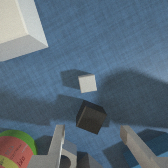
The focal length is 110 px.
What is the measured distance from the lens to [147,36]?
0.483ft

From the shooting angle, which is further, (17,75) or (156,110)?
(156,110)

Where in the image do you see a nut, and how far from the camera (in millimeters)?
[69, 152], 144 millimeters

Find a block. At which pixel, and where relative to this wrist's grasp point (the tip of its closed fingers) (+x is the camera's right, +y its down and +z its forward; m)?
(87, 83), offset (-0.006, -0.060, -0.014)

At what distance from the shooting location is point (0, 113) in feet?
0.491

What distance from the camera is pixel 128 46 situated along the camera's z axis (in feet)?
0.484

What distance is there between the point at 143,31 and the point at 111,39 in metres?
0.040

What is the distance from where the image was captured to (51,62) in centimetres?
14.4

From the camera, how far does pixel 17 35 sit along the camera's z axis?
78 mm

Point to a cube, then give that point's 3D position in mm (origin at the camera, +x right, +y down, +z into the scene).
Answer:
[90,117], at (7, 38, 130)

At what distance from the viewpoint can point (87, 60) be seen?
0.147 meters

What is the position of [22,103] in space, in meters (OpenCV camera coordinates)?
(-0.085, 0.026, 0.150)

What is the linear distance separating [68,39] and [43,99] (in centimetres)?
8.6

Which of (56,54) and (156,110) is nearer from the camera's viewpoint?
(56,54)

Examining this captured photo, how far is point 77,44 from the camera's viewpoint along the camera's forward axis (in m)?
0.142

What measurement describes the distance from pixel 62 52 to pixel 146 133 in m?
0.162

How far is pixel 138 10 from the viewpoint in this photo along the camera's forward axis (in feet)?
0.463

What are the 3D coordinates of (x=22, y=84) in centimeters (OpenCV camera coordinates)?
(-8.3, 0.1, 14.5)
